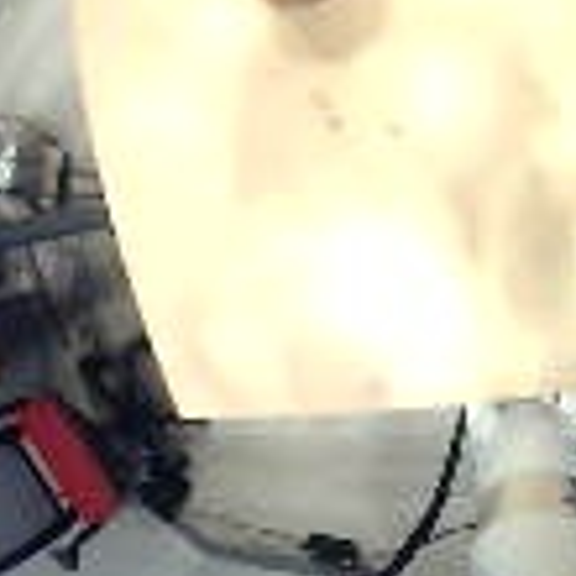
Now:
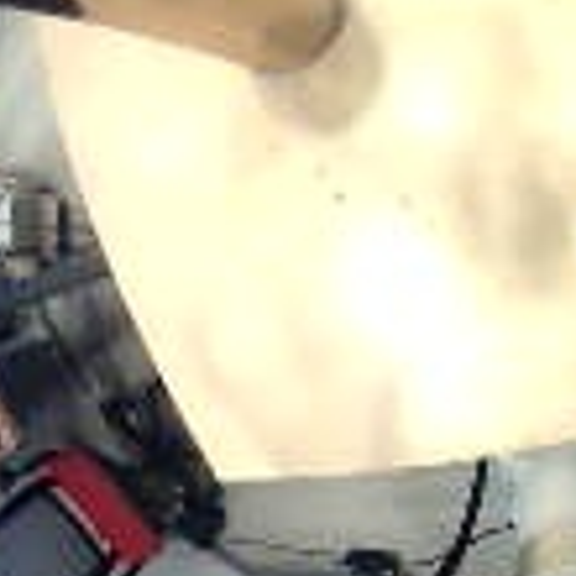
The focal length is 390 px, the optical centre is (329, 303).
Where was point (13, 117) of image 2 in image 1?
[25, 72]
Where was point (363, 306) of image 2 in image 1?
[349, 241]
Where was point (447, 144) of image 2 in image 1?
[445, 90]
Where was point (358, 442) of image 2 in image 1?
[328, 385]
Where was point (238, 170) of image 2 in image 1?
[245, 101]
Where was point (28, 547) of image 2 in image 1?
out of view
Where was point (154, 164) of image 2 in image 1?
[166, 93]
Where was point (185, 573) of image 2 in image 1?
[143, 541]
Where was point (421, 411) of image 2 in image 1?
[394, 354]
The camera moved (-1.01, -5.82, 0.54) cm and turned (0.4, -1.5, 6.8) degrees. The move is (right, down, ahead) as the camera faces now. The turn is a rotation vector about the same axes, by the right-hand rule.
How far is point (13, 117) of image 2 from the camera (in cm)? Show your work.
Match in image 1: (25, 72)
Lens distortion: too large to triangulate
Estimated depth ≈ 145.9 cm
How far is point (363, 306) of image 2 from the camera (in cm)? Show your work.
Match in image 1: (349, 241)
Lens distortion: small
Corrected for the turn = (349, 241) rotated by (-0.4, 1.5, -6.8) degrees = (352, 241)
Disparity in y = 241 − 306 = -65 px
Pixels from centre = 241 − 303 = -62 px
Depth = (focal length × move down − pixels from centre × move ahead) ÷ disparity = (390 × (-5.82) − (-62) × 0.54) ÷ (-65) = (-2269.8 − (-33.48)) ÷ (-65) = -2236.32 ÷ (-65) = 34.4 cm
